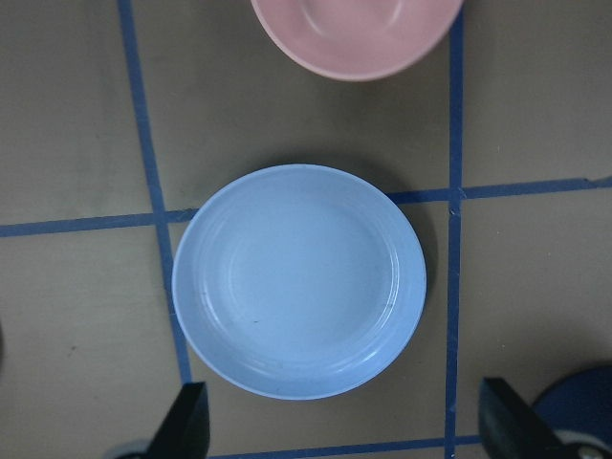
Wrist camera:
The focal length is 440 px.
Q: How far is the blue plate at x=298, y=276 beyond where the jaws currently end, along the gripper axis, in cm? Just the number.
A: 21.5
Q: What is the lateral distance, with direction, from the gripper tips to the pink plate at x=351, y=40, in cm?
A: right by 1.8
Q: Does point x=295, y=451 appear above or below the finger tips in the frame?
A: below
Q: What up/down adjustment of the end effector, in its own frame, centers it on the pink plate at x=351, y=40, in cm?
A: up by 17.7
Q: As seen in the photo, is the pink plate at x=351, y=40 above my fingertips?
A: yes
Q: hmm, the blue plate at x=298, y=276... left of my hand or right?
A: left
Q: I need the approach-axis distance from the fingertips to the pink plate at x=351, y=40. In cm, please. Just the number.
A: 16.9
